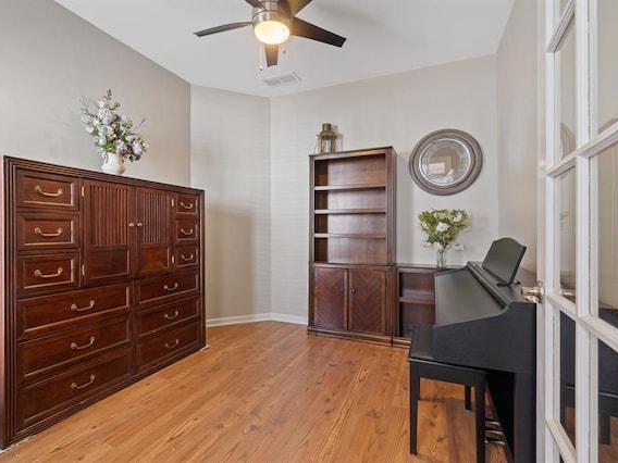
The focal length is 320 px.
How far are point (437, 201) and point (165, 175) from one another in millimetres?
2878

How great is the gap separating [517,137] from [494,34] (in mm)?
1153

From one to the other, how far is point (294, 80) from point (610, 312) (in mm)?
3626

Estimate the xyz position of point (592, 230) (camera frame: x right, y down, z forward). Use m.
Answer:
(0.65, 0.00, 0.73)

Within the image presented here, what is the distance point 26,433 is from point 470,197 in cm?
375

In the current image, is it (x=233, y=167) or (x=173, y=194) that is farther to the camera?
(x=233, y=167)

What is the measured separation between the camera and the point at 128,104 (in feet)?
10.1

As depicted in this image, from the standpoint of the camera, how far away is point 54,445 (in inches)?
69.3

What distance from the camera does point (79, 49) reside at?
2.66m

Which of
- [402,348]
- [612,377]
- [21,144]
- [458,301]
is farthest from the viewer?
[402,348]

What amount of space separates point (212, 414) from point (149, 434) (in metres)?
0.35

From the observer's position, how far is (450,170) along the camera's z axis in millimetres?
3220

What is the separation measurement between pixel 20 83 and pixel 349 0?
241 centimetres

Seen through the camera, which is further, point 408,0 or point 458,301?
point 408,0

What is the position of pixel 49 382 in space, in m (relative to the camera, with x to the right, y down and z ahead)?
(-1.54, 0.90, 1.94)

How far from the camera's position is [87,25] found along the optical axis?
271 centimetres

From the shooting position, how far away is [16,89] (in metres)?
2.25

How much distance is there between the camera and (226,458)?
1.64m

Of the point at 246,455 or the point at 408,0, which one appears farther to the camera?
the point at 408,0

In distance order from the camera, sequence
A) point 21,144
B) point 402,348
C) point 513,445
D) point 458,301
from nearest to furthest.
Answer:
1. point 513,445
2. point 458,301
3. point 21,144
4. point 402,348

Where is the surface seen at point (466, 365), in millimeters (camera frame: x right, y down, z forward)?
(699, 596, 1408)

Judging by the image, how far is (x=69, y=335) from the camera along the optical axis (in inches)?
80.5

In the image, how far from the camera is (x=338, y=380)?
2.45 m
